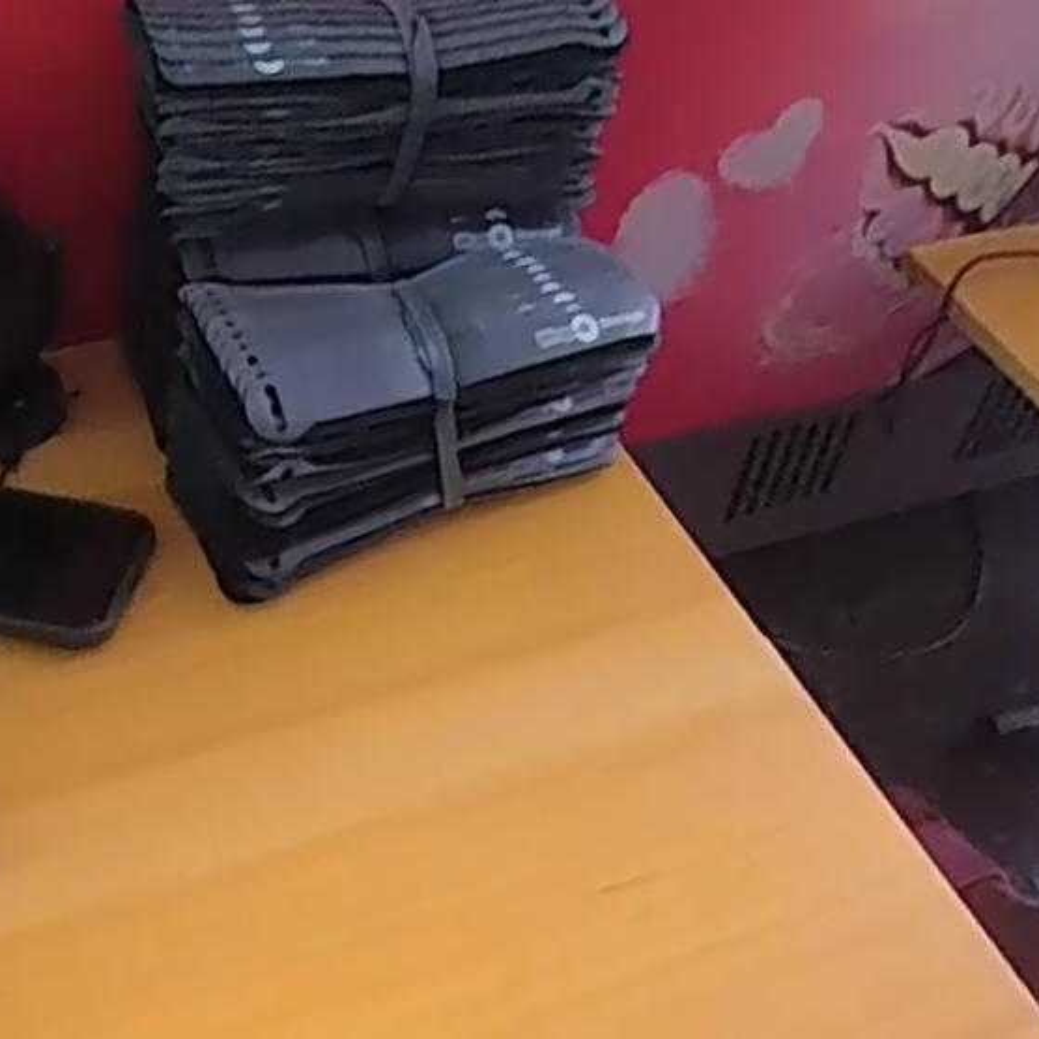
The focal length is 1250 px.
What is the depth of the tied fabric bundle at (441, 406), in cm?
57.0
